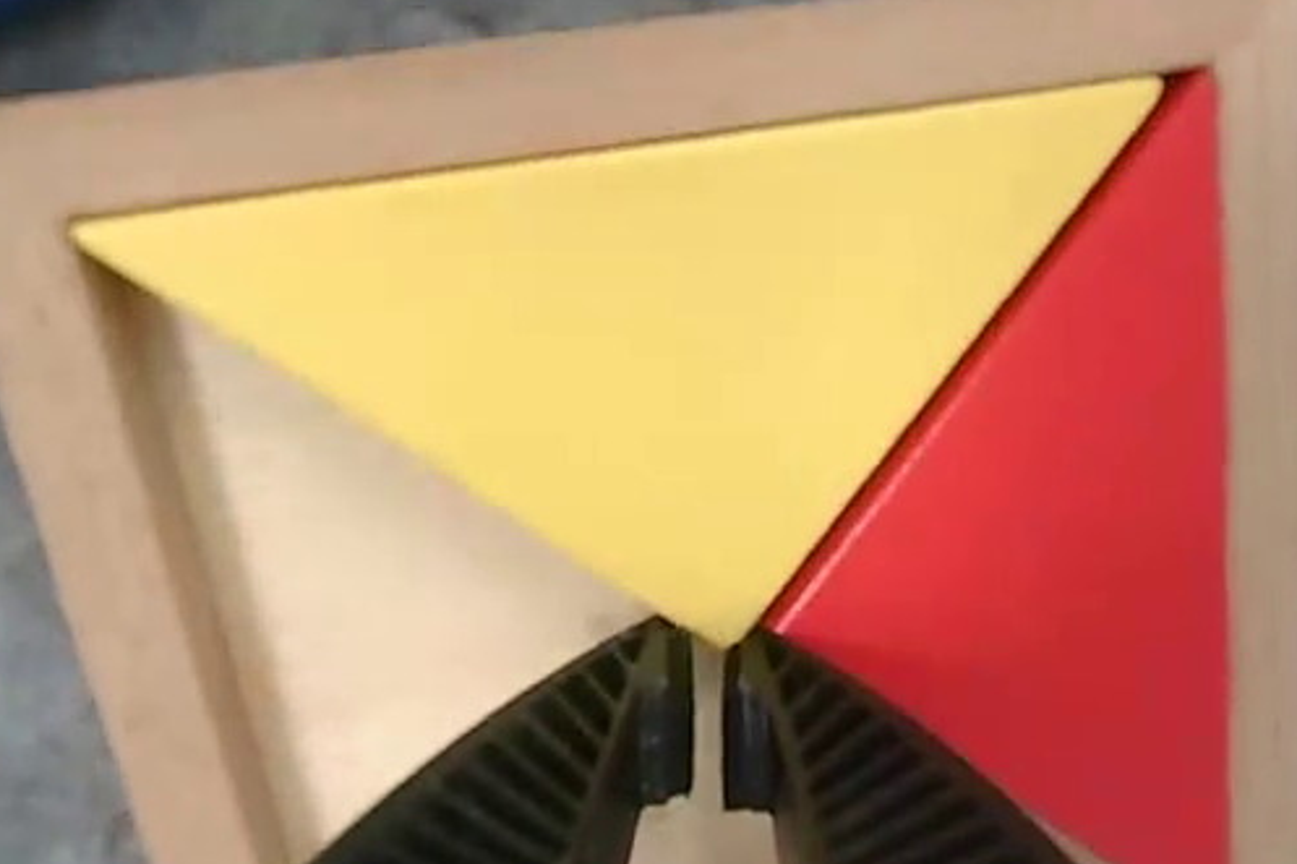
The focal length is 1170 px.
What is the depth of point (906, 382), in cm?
11.7
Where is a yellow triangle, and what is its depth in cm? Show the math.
Position in the image: (664, 348)
Edge pixels: (614, 151), (677, 619)
Apparent size = sqrt((677 - 614)^2 + (619 - 151)^2) = 472 px
Real size ≈ 4.6 cm
Depth = focal length * real size / apparent size = 1170 * 4.6 / 472 = 11.4 cm
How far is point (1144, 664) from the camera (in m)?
0.131
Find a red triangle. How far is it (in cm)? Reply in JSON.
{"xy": [1016, 580], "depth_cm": 12.5}
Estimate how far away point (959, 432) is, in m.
0.119
